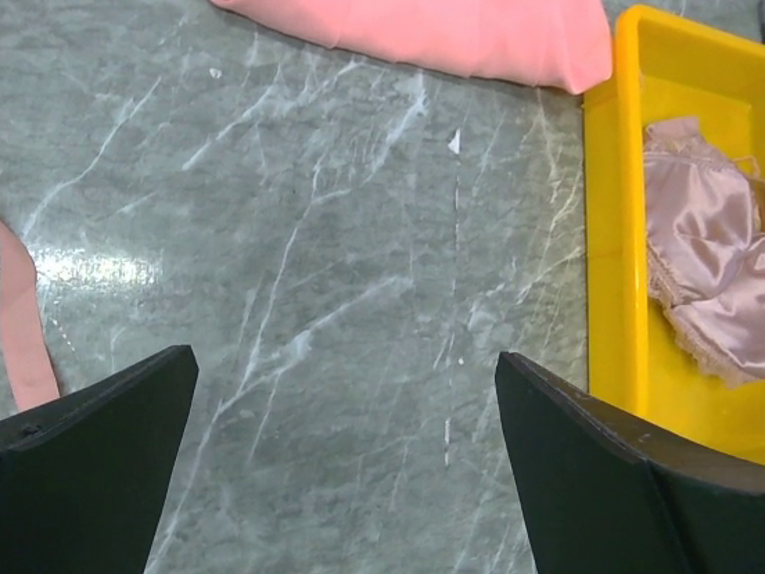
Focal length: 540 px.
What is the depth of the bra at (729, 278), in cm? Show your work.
True size: about 20.0 cm
Opposite edges: (725, 156), (733, 384)
Apparent size = sqrt((733 - 725)^2 + (384 - 156)^2) = 228 px
Distance from the camera = focal length * true size / apparent size = 540 * 20.0 / 228 = 47.4 cm
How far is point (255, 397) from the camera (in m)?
0.340
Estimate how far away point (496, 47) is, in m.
0.383
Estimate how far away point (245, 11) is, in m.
0.333
